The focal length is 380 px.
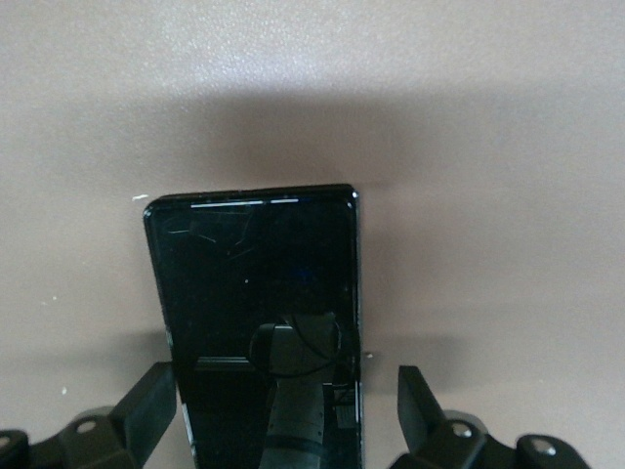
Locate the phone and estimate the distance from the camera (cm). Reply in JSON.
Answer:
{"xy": [257, 293], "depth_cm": 12.9}

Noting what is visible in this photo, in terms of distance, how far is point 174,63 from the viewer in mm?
116

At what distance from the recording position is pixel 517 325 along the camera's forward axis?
149 millimetres

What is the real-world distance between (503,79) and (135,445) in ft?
0.54

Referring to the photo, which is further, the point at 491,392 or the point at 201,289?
the point at 491,392

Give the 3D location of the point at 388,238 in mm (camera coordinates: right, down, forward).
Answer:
(26, 1, 136)

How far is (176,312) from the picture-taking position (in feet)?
0.43

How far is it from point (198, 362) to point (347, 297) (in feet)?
0.20

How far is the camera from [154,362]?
0.15 meters

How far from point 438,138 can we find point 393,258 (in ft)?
0.15

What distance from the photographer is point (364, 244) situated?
0.449 ft

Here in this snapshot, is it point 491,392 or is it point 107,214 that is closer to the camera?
point 107,214

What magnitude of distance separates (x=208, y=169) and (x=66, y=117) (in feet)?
0.15

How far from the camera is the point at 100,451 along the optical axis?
0.317ft

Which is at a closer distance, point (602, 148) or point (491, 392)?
point (602, 148)

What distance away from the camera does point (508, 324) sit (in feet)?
0.49

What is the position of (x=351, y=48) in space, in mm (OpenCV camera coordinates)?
(11, -58, 115)

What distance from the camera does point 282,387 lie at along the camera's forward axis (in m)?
0.14
